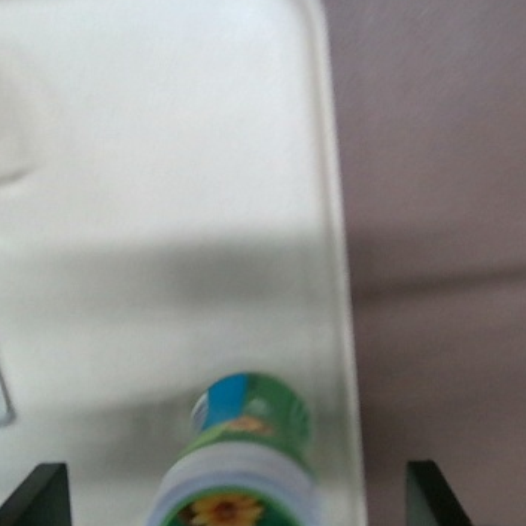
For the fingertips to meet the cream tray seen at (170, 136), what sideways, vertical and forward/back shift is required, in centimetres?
left: 3.3 cm, up: 9.6 cm, forward: 8.3 cm
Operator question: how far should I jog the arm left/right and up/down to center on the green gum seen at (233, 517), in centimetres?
left: 0.4 cm, down: 1.9 cm
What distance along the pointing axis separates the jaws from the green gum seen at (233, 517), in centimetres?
0.8 cm
